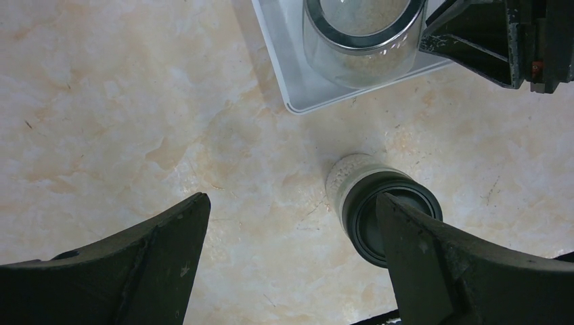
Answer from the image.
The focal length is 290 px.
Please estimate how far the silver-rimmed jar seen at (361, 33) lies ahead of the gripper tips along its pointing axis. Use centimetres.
8.1 cm
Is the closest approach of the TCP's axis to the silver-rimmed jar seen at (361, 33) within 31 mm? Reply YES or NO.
NO
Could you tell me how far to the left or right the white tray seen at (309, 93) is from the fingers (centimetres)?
1.7 cm right
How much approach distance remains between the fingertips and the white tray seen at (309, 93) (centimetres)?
15.0 cm
